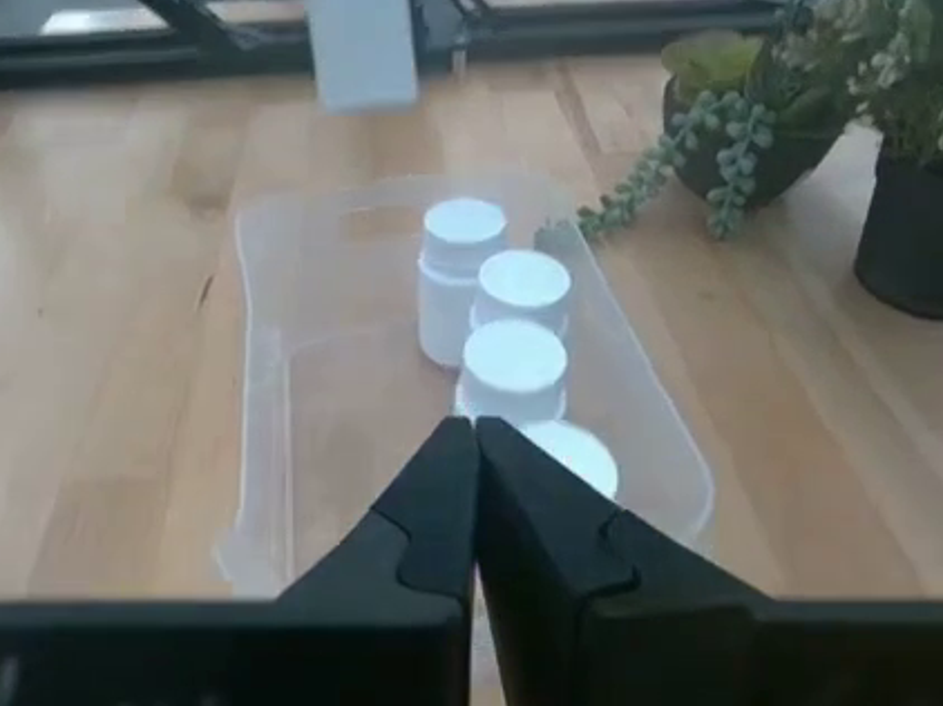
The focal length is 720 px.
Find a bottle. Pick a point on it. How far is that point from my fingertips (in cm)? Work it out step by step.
Where the fingertips would meet: pixel (478, 461), depth ≈ 10.9 cm
Bottle: pixel (463, 224), depth ≈ 30.0 cm
Forward = object depth - fingertip depth = 30.0 - 10.9 = 19.1 cm
Right of the fingertips ≈ 1.2 cm
Down from the fingertips ≈ -6.7 cm
Distance = √(forward² + right² + down²) = √(19.1² + 1.2² + (-6.7)²) = 20.3 cm
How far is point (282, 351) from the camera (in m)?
0.36
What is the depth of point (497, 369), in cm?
23.8
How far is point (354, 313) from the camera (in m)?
0.38
